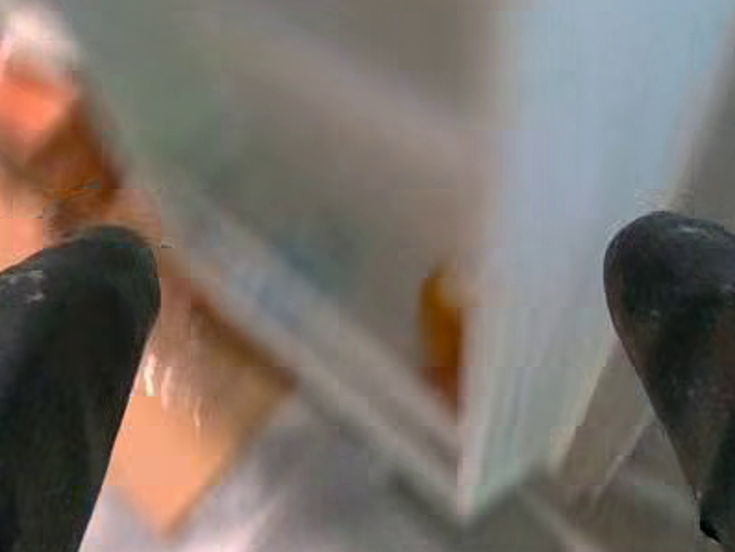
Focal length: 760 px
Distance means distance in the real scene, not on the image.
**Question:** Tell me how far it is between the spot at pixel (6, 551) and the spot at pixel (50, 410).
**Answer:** 12 mm

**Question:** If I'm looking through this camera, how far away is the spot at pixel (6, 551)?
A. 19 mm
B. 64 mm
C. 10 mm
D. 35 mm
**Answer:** B. 64 mm

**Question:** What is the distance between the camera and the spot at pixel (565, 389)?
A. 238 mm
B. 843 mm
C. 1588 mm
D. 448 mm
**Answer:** D. 448 mm

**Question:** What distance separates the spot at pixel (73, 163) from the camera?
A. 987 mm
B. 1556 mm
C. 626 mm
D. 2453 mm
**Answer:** A. 987 mm

